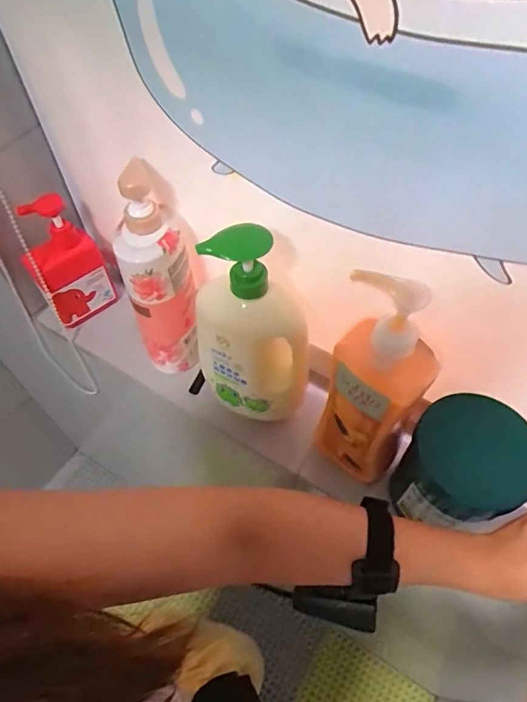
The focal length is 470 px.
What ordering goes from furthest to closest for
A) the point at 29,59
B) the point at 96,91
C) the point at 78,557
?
the point at 96,91
the point at 29,59
the point at 78,557

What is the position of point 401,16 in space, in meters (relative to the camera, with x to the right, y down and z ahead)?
(0.072, -0.176, 0.248)

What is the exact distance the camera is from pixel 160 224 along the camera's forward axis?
481mm

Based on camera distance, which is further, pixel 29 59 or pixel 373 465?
pixel 29 59

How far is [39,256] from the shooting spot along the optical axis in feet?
1.99

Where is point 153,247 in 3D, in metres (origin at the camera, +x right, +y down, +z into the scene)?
(-0.111, -0.104, 0.476)

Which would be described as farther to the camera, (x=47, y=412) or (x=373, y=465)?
(x=47, y=412)

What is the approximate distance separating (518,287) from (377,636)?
1149 mm

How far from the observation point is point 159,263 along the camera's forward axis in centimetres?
48.5

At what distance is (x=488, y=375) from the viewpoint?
439mm

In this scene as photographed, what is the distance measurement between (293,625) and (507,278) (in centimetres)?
121.6

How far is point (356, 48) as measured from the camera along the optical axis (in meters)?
0.27

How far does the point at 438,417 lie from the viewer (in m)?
0.46

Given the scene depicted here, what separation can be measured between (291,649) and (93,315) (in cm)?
104.8

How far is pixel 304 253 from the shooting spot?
1.503 ft

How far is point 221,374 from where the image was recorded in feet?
1.74

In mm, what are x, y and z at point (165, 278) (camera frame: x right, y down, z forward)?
(-104, -77, 503)

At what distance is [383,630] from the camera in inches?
47.16

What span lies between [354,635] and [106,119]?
1.30 metres

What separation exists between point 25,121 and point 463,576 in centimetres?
63.3

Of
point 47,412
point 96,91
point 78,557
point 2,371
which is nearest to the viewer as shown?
point 78,557

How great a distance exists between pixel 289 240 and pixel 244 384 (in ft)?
0.55

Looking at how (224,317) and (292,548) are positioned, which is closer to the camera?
(292,548)
